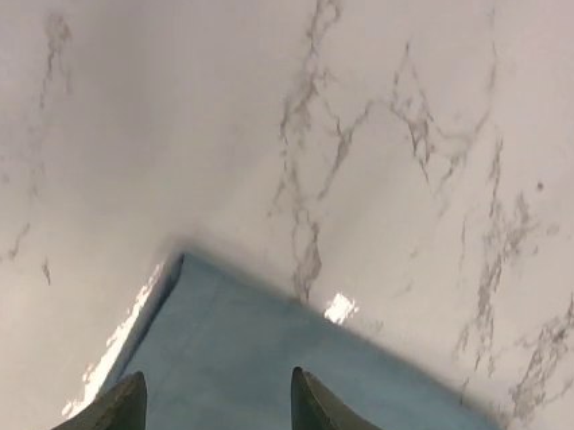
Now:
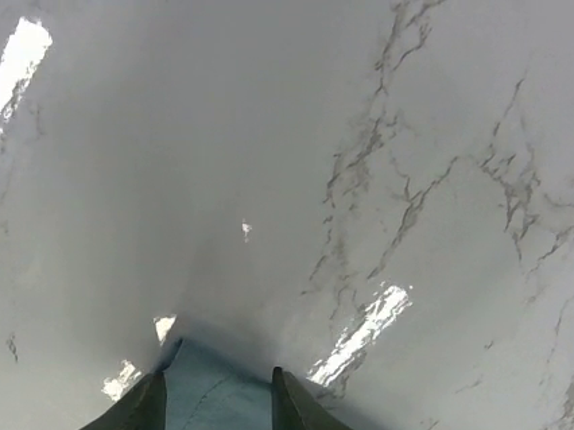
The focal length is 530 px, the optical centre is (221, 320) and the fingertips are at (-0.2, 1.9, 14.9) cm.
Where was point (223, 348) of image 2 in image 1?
[214, 262]
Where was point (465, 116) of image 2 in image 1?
[373, 70]
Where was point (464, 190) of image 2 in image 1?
[379, 127]
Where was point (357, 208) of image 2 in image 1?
[304, 143]
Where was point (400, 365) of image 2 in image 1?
[349, 274]
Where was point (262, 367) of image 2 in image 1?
[244, 278]
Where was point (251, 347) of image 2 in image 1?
[236, 260]
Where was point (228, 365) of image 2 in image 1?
[219, 278]
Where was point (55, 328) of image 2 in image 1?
[81, 251]
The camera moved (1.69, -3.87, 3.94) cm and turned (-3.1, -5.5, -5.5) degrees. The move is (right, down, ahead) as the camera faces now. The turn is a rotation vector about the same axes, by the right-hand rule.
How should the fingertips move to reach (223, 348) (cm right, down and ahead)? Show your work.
Match in image 1: (214, 262)
Lens distortion: small
Corrected for the turn = (214, 262) rotated by (3.1, 5.5, 5.5) degrees = (272, 235)
Parallax in y = 235 - 348 = -113 px
Pixels from centre = 235 - 320 = -85 px
Depth = (focal length * move down - pixels from centre * move ahead) / parallax = (530 * (-3.87) - (-85) * 3.94) / (-113) = (-2051.1 - (-334.9)) / (-113) = -1716.2 / (-113) = 15.2 cm
Right of the camera = (x - centre x) * depth / focal length = (223 - 221) * 15.2 / 530 = 0.1 cm
Down from the camera = (y - centre y) * depth / focal length = (348 - 320) * 15.2 / 530 = 0.8 cm
From the fingertips = (right, down, depth) - fingertips = (0.1, 0.8, 15.2) - (-0.2, 1.9, 14.9) = (0.3, -1.1, 0.3) cm
Between the fingers? maybe
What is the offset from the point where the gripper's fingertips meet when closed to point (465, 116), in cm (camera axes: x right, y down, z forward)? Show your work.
Match in image 1: (373, 70)
Lens distortion: small
Corrected for the turn = (373, 70) rotated by (3.1, 5.5, 5.5) degrees = (461, 44)
Parallax in y = 44 - 116 = -72 px
Pixels from centre = 44 - 320 = -276 px
Depth = (focal length * move down - pixels from centre * move ahead) / parallax = (530 * (-3.87) - (-276) * 3.94) / (-72) = (-2051.1 - (-1087.44)) / (-72) = -963.66 / (-72) = 13.4 cm
Right of the camera = (x - centre x) * depth / focal length = (465 - 221) * 13.4 / 530 = 6.2 cm
Down from the camera = (y - centre y) * depth / focal length = (116 - 320) * 13.4 / 530 = -5.2 cm
From the fingertips = (right, down, depth) - fingertips = (6.2, -5.2, 13.4) - (-0.2, 1.9, 14.9) = (6.4, -7.1, -1.5) cm
Between the fingers? no
